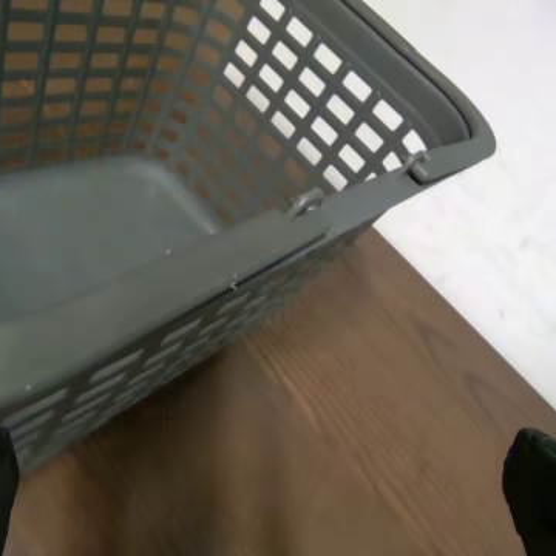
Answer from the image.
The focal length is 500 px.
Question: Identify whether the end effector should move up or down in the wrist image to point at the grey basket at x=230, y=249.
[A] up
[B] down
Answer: [A] up

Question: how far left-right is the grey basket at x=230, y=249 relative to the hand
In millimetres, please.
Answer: Left 9 millimeters

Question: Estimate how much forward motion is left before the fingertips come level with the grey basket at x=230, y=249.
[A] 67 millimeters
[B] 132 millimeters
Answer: [A] 67 millimeters

